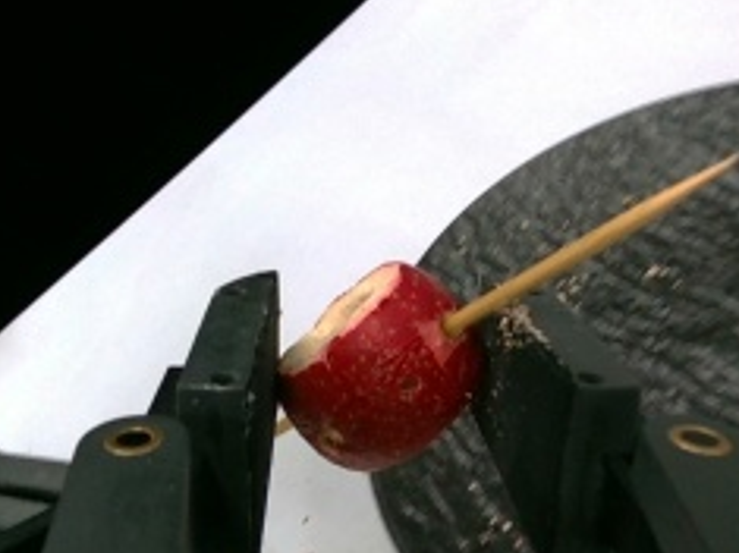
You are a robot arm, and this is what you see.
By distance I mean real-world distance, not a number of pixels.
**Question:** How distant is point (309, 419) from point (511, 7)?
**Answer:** 386 mm

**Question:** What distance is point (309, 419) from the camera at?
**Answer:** 92 mm

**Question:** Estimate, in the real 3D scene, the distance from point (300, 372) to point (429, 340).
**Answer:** 18 mm

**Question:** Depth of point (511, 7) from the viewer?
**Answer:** 419 mm

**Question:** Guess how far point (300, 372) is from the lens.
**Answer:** 93 mm

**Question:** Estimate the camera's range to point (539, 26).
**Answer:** 389 mm

